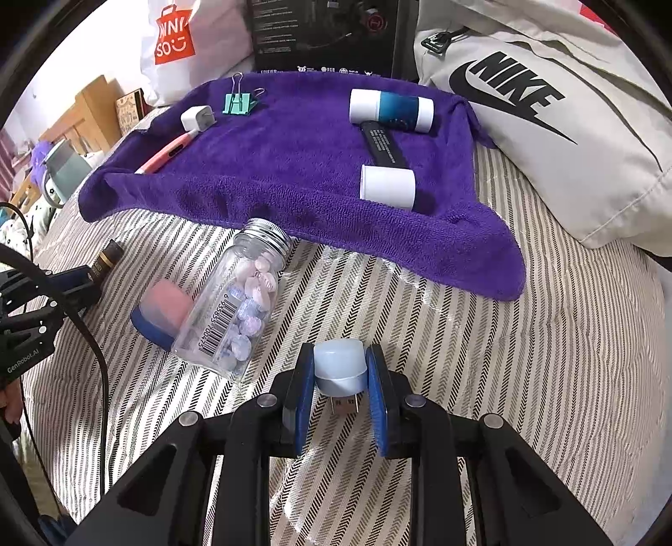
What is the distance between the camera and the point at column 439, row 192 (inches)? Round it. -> Around 7 in.
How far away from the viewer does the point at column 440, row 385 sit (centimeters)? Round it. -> The depth is 12 cm.
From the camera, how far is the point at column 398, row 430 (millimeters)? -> 66 mm.
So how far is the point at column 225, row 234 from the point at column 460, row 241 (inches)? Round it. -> About 6 in apart.
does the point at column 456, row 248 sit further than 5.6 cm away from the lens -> yes
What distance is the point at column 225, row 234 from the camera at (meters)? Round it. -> Around 0.16 m.
